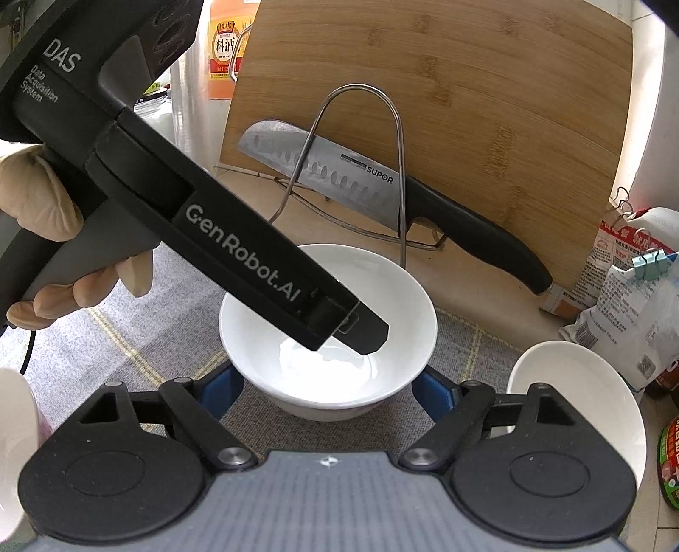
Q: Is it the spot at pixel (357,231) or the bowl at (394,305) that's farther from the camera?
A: The spot at pixel (357,231).
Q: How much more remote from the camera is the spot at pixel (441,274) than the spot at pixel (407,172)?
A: 48 mm.
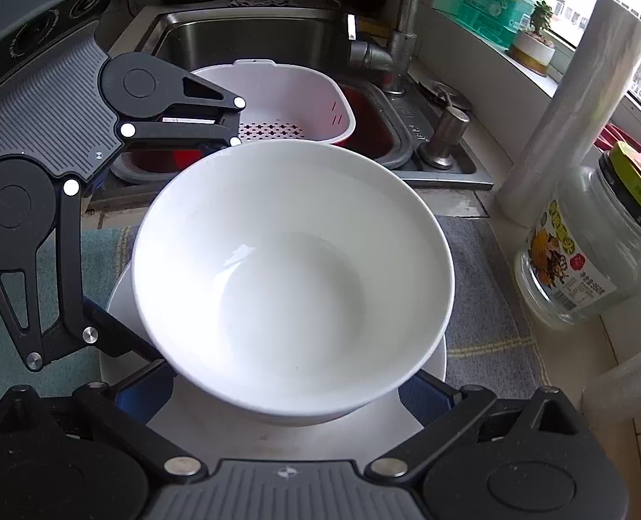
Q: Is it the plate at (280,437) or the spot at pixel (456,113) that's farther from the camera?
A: The spot at pixel (456,113).
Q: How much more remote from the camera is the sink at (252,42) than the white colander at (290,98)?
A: 227 mm.
